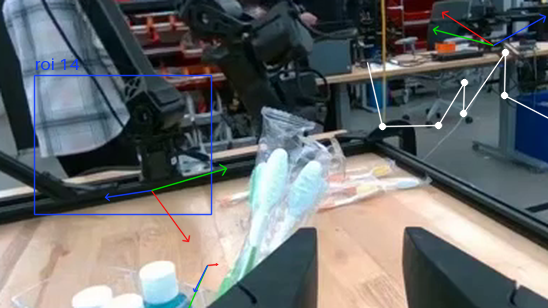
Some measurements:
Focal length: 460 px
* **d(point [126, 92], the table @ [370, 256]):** 0.44 m
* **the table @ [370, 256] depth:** 0.46 m
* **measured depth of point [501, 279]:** 0.07 m
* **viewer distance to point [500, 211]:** 0.50 m
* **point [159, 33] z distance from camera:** 2.15 m
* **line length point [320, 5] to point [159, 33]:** 0.79 m
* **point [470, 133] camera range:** 3.55 m
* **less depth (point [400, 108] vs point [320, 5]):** point [320, 5]
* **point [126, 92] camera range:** 0.70 m
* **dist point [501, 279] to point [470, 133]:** 3.80 m
